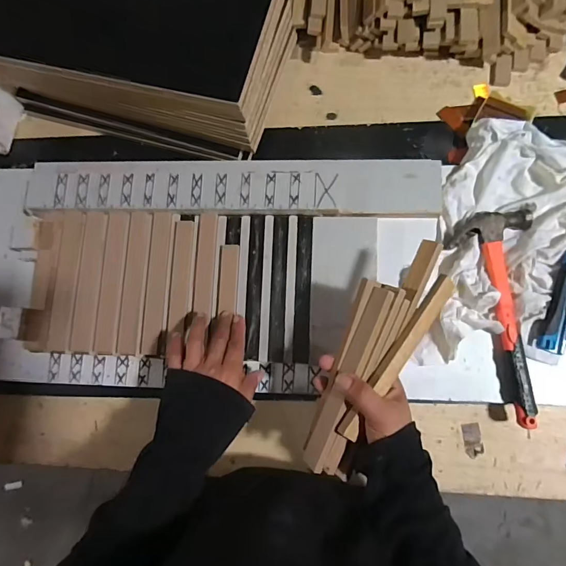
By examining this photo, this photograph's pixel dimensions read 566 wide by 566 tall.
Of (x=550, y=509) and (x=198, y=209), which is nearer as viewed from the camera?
(x=198, y=209)

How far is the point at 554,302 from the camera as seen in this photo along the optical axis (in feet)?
1.43

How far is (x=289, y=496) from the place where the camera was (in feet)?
1.21

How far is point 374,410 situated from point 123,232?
1.254ft

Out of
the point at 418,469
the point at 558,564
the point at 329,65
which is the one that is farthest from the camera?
the point at 558,564

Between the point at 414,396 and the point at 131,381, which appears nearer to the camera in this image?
the point at 414,396

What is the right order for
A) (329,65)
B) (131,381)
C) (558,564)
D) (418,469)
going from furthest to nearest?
1. (558,564)
2. (329,65)
3. (131,381)
4. (418,469)

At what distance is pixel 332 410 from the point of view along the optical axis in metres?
0.37

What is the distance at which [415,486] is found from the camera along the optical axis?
0.33m

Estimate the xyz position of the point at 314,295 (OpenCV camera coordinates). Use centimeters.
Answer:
(3.9, 1.5, 47.5)

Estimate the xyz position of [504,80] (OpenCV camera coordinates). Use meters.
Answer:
(0.306, -0.279, 0.517)

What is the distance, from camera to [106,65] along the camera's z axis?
0.55 m

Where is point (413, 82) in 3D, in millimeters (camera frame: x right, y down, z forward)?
(188, -288, 544)

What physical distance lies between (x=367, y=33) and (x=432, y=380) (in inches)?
18.45

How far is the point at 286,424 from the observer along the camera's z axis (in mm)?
490

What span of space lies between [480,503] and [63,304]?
1254 mm

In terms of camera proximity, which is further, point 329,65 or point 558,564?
point 558,564

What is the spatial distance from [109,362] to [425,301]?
40.0 cm

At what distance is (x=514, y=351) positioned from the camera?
1.431 feet

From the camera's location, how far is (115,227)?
1.688ft

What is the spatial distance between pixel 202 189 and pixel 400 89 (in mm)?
319

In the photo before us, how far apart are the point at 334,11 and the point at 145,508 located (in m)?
0.63

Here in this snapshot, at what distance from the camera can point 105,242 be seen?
0.52 metres
